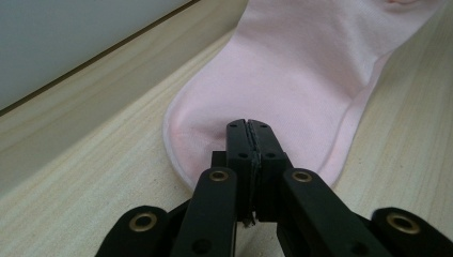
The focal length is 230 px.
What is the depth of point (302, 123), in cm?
11.1
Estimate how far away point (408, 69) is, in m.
0.163
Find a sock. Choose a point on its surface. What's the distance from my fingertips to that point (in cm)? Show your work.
Where the fingertips would meet: pixel (246, 144), depth: about 11.4 cm
Sock: pixel (290, 77), depth: about 13.1 cm
Ahead = object depth - fingertip depth = 13.1 - 11.4 = 1.7 cm
Right of the fingertips: about 2.6 cm
Down from the fingertips: about -3.6 cm
Total distance = sqrt(ahead^2 + right^2 + down^2) = sqrt(1.7^2 + 2.6^2 + (-3.6)^2) = 4.8 cm
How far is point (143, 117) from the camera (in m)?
0.126
